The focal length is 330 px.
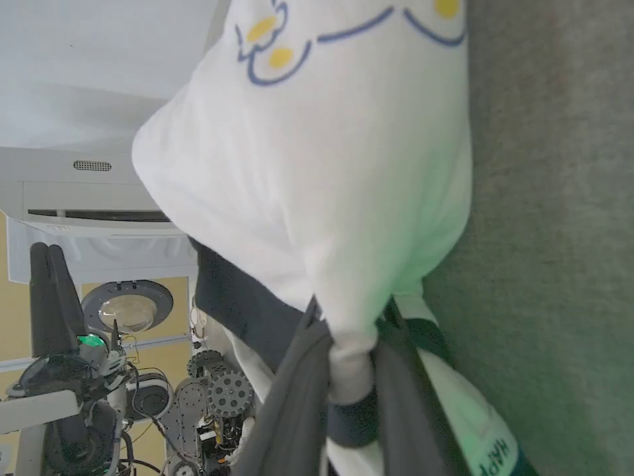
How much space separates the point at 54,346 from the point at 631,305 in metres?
0.344

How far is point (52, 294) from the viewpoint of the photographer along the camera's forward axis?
27.1 cm

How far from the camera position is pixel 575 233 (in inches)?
2.74

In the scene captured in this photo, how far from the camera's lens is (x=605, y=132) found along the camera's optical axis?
0.204 ft

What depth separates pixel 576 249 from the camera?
0.229 feet

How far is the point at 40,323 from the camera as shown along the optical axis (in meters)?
0.265

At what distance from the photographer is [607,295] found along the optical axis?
0.216 feet

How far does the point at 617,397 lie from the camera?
0.215ft

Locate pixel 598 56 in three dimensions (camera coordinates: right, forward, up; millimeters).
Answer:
(61, 62, 40)

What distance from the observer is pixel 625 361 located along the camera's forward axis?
6.4 cm

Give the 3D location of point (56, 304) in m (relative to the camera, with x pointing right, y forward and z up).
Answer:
(-0.202, 0.270, -0.052)

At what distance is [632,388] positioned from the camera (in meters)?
0.063

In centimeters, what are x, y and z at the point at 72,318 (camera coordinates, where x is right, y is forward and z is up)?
(-19.6, 28.0, -6.5)

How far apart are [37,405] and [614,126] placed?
34.8 cm
